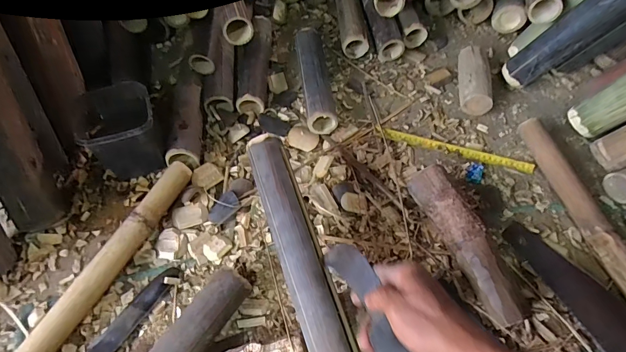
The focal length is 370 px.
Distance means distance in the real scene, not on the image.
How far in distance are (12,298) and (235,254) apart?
12.68 inches

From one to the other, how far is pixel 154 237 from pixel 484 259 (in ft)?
1.644

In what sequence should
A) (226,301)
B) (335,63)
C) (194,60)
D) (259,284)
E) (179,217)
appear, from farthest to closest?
(335,63), (194,60), (179,217), (259,284), (226,301)

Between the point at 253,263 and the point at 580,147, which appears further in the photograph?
the point at 580,147

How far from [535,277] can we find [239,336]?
0.445 m

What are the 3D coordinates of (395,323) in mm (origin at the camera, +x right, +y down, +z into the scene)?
(73, 131, 331)

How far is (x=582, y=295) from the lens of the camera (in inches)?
21.26

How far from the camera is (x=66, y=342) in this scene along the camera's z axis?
1.657 ft

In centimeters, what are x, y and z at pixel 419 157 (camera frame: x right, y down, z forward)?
(19.9, -3.4, 69.8)

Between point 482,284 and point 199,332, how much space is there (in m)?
0.385

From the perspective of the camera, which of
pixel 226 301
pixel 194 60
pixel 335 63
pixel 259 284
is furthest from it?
pixel 335 63

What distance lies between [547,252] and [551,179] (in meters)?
0.137

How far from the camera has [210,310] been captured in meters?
0.484

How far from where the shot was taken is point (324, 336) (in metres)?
0.431

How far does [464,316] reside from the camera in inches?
12.26

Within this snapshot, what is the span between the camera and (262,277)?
56.2 centimetres

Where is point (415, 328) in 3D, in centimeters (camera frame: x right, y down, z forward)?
(8.8, 13.0, 31.8)

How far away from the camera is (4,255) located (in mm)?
539

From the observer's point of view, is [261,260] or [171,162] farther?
[171,162]

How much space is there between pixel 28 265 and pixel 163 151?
0.260 metres

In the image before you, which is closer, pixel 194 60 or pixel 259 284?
pixel 259 284

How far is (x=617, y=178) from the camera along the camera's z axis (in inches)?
24.79

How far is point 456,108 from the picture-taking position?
755mm
